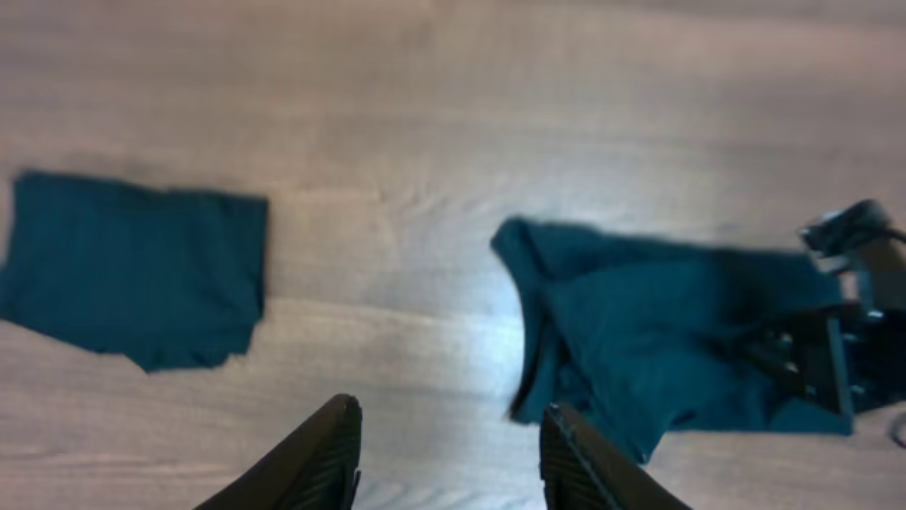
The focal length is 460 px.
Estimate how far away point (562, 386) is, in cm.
44.1
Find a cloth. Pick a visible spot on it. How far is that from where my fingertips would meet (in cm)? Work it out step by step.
Where the fingertips would meet: at (449, 418), depth ≈ 9.5 cm
Cloth: at (133, 274), depth ≈ 41.1 cm
Forward = object depth - fingertip depth = 41.1 - 9.5 = 31.6 cm
Right of the fingertips ≈ -28.9 cm
Down from the fingertips ≈ -1.7 cm
Straight-line distance = √(forward² + right² + down²) = √(31.6² + (-28.9)² + (-1.7)²) = 42.9 cm
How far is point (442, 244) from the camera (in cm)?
47.3
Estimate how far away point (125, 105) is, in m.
0.502
